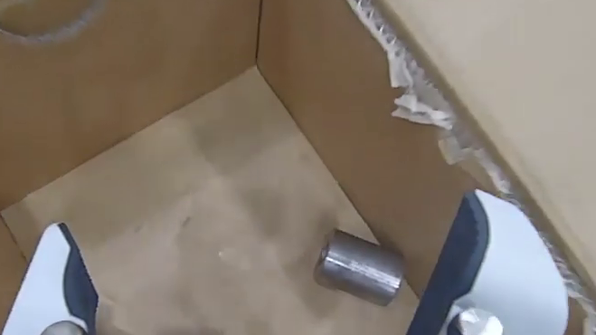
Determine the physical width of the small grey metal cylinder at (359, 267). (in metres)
0.037m
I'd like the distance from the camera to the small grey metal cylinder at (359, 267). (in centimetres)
28.5cm
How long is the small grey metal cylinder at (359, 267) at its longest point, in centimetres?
5.8cm
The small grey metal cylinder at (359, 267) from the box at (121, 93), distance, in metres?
0.188m
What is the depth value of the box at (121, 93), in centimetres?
27.5cm
